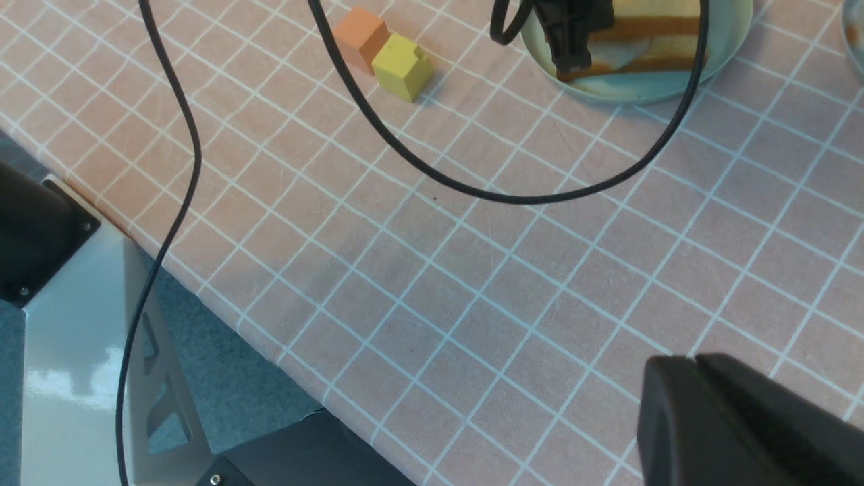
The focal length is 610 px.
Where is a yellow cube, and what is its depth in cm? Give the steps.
Pixel: (403, 68)
Edges: (380, 52), (426, 83)
Span in pixels = sqrt((426 - 380)^2 + (83 - 52)^2) = 55 px
True span ≈ 4.7 cm
Distance from the camera = focal length * true span / span in pixels = 610 * 4.7 / 55 = 52.1 cm
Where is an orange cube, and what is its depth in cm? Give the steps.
Pixel: (361, 32)
Edges: (337, 26), (381, 48)
Span in pixels = sqrt((381 - 337)^2 + (48 - 26)^2) = 49 px
True span ≈ 4.2 cm
Distance from the camera = focal length * true span / span in pixels = 610 * 4.2 / 49 = 52.3 cm
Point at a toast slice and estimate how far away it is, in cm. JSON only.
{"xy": [664, 52], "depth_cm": 48.0}
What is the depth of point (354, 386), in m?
0.454
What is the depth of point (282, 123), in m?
0.558
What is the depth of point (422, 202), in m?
0.501
